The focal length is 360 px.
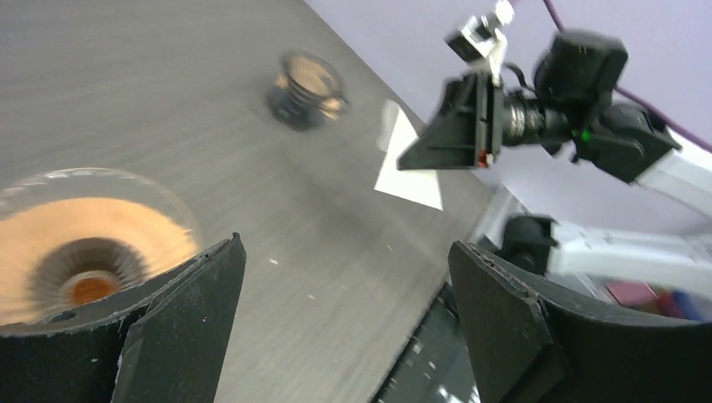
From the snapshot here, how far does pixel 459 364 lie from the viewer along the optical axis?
492 millimetres

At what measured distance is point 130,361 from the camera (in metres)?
0.071

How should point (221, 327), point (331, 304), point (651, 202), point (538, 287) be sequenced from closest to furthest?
point (538, 287) → point (221, 327) → point (331, 304) → point (651, 202)

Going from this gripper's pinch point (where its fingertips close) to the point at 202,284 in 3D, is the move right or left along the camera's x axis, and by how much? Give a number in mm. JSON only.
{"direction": "left", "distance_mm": 41}

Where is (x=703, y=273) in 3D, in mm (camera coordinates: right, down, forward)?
(419, 85, 434)

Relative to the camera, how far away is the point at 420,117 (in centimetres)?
84.5

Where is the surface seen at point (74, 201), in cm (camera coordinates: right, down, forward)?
(-18.0, -0.1, 22.9)

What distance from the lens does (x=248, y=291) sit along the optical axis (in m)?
0.403

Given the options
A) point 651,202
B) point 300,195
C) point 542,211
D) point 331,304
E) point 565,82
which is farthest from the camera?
point 542,211

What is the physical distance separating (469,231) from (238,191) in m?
0.425

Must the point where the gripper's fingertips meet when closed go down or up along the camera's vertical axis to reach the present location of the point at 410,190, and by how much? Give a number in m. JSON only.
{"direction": "up", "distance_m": 0.032}

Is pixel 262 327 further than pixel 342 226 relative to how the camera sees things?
No

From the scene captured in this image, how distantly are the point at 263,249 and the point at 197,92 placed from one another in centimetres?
25.5

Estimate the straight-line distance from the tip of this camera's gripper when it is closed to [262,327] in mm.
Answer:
283

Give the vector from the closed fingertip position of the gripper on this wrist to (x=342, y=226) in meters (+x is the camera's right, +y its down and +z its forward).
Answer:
(-0.017, 0.016, 0.374)

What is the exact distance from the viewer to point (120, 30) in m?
0.504

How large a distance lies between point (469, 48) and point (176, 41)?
440mm

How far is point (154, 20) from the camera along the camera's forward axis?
54.7 centimetres

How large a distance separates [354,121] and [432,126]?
0.312 m

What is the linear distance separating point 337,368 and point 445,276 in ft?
0.806

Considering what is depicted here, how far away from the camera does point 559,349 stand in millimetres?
71

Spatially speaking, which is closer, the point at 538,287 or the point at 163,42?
the point at 538,287

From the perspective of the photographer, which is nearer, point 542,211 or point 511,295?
point 511,295

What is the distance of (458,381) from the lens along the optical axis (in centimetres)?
47.7

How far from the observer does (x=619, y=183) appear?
0.708 metres

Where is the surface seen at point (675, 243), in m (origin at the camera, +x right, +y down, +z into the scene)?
(0.413, 0.052, 0.464)

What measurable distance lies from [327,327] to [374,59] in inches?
25.40
